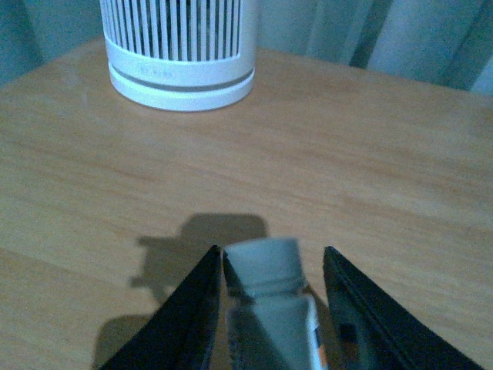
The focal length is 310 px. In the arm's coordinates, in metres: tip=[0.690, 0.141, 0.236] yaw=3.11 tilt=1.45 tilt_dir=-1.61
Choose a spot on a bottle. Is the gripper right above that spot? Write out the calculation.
Bottle: pixel (266, 301)
Where the gripper would land: (270, 257)
Error right in the image ≈ -0.002 m
Error up in the image ≈ -0.018 m
Image right, in the arm's axes = (cos(yaw), sin(yaw)) = (cos(3.11), sin(3.11)) = (-1.000, 0.032)
Image up, in the arm's axes = (-sin(yaw), cos(yaw)) = (-0.032, -1.000)
Move = error right · image right + error up · image up = -0.002 · (-1.000, 0.032) + (-0.018) · (-0.032, -1.000) = (0.003, 0.018) m
Goal = tip + move = (0.690, 0.141) + (0.003, 0.018) = (0.693, 0.159) m
Length of the move = √(0.003² + 0.018²) = 0.018 m
Lined up (within 0.02 m)? 0.018 < 0.02, so yes
